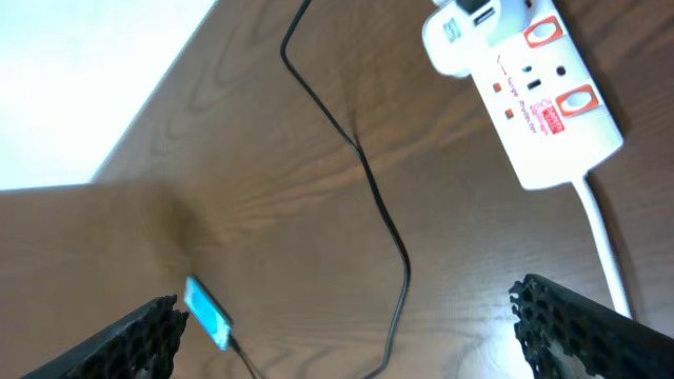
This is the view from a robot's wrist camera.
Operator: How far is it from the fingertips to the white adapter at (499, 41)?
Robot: Straight-line range from the fingertips to the white adapter at (499, 41): 21.8 cm.
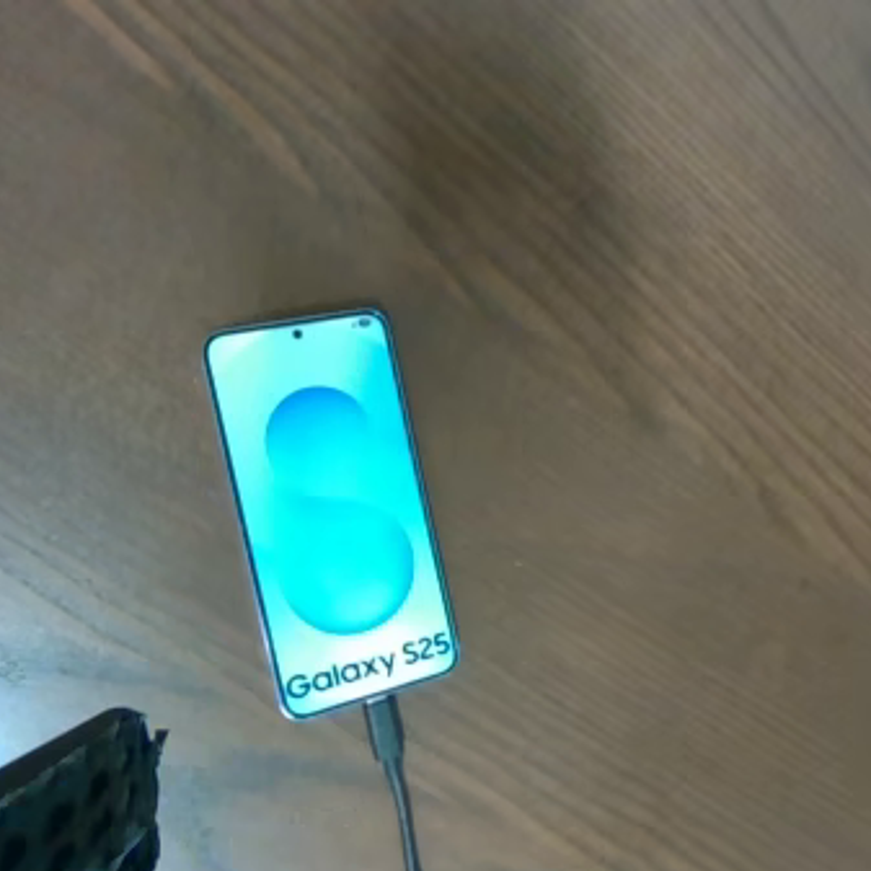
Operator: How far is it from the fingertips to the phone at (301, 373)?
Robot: Straight-line range from the fingertips to the phone at (301, 373): 24.1 cm.
